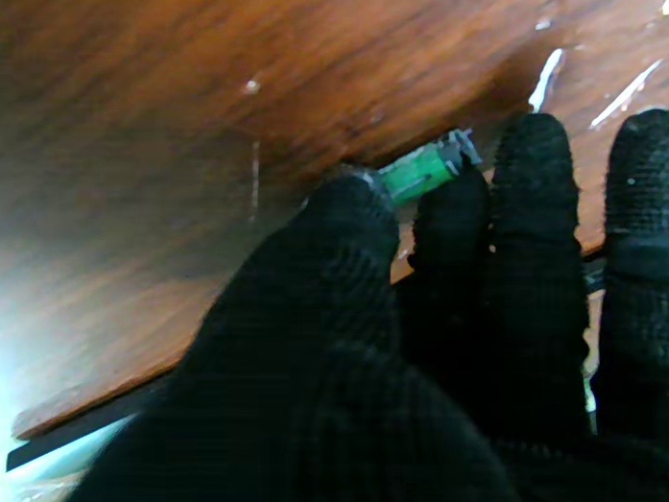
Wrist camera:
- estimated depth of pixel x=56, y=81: 0.09 m
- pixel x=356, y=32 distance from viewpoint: 0.09 m
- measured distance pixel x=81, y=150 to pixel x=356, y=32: 0.06 m
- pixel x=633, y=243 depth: 0.09 m
